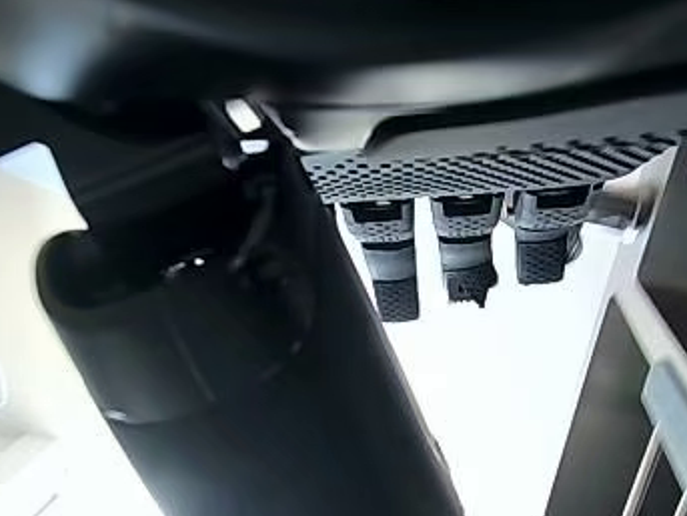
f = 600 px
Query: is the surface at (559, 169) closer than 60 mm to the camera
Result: Nope.
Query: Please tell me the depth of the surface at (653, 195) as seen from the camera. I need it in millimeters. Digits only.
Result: 427
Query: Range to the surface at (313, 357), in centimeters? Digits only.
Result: 6.7
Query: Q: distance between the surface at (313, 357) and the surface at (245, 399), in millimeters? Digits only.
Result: 9
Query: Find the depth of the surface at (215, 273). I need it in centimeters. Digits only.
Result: 6.3
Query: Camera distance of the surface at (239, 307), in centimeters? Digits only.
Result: 6.4
